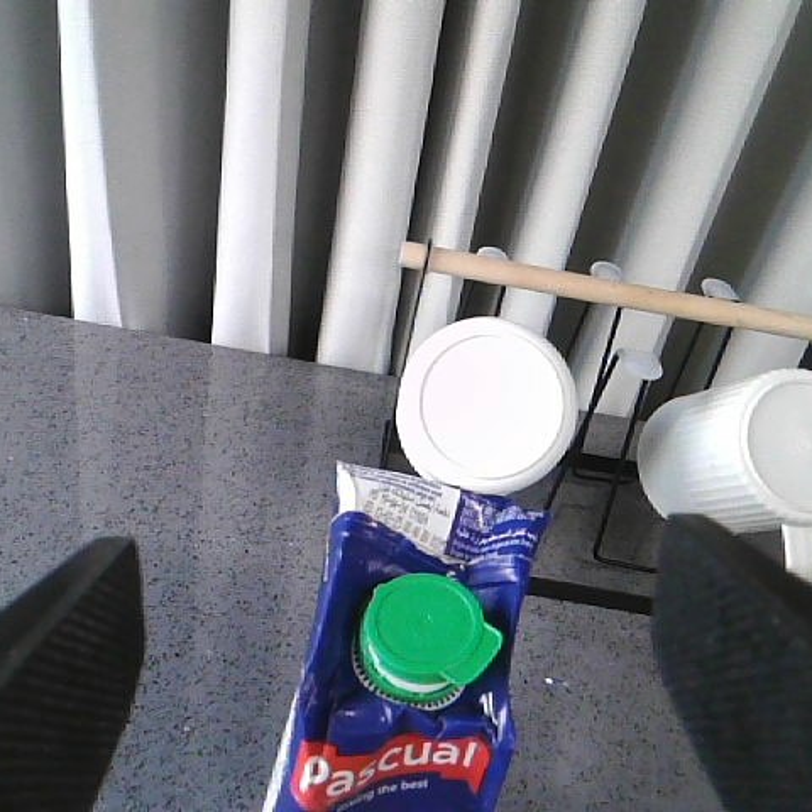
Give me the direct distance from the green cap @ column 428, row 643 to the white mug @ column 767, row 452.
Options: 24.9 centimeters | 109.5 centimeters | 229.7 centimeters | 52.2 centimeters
24.9 centimeters
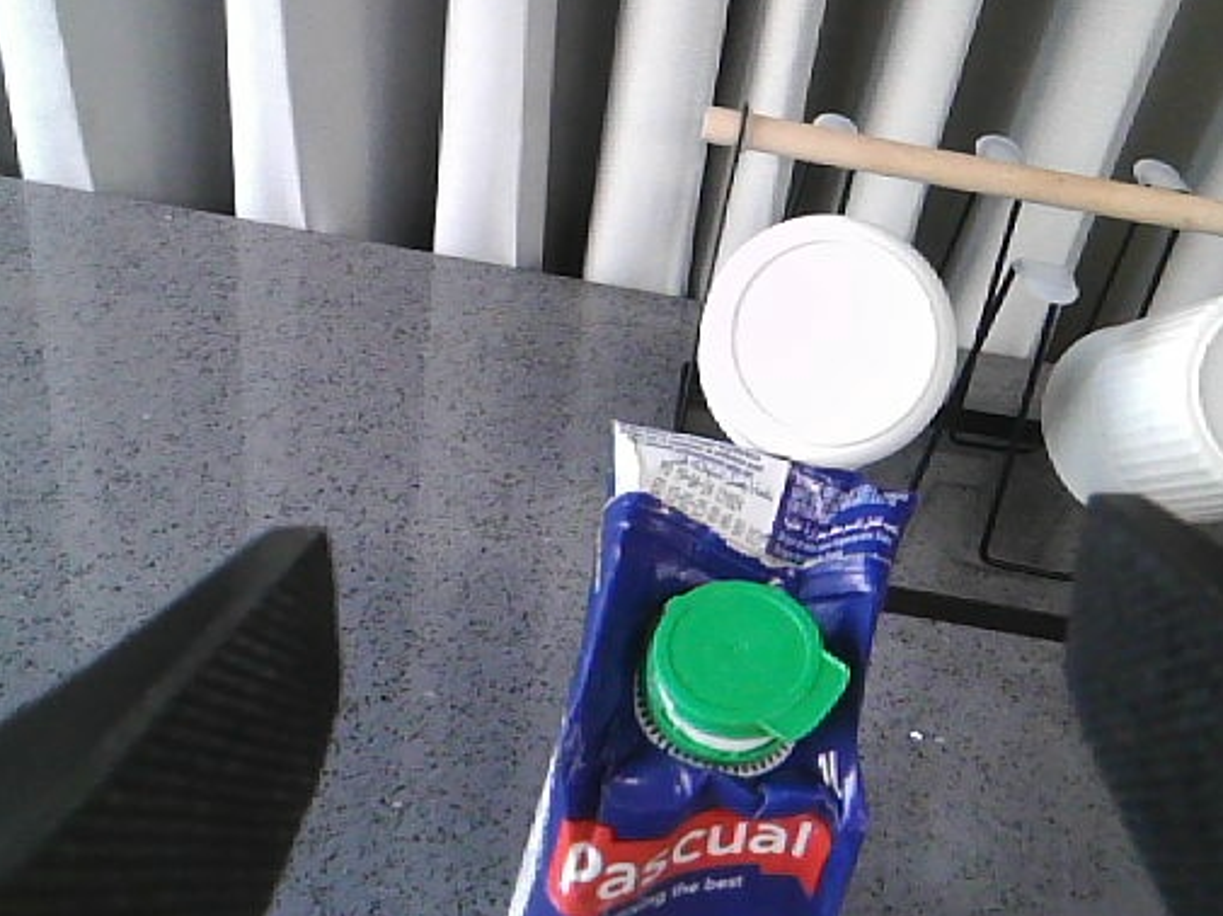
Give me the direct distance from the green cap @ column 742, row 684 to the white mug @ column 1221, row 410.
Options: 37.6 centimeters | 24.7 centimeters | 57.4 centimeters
24.7 centimeters
